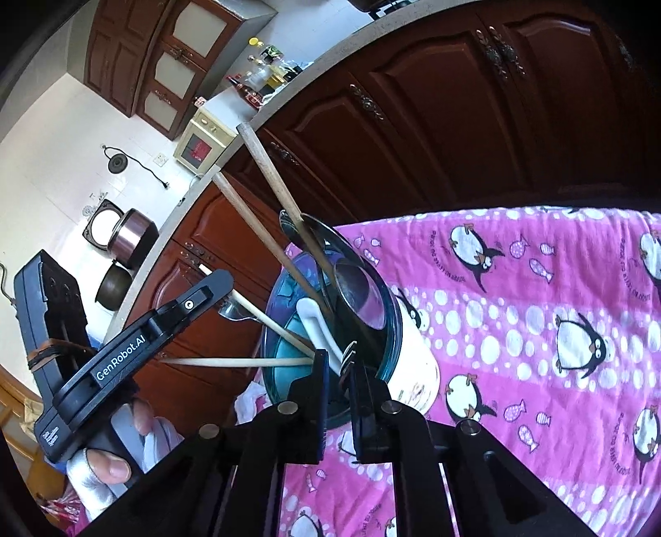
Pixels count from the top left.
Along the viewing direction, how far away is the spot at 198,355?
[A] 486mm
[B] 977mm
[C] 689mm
B
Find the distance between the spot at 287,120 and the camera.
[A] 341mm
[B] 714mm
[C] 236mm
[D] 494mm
B
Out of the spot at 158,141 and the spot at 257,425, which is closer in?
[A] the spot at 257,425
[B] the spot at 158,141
A
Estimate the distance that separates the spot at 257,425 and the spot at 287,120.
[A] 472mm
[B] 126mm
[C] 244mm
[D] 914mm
D
